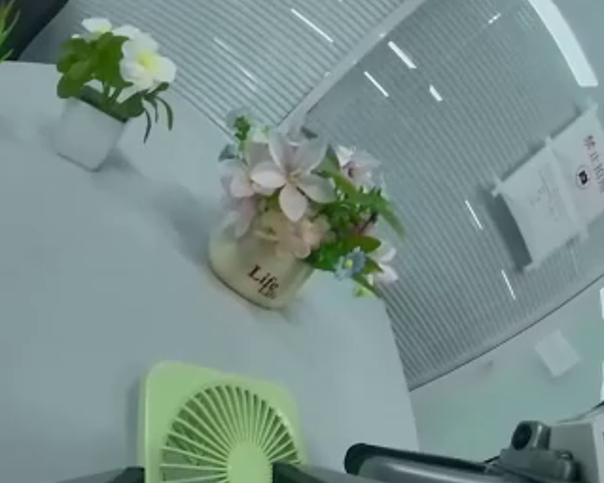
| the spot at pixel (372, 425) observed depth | 36.9 cm. |
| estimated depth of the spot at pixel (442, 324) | 106.1 cm. |
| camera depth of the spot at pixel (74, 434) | 9.5 cm. |
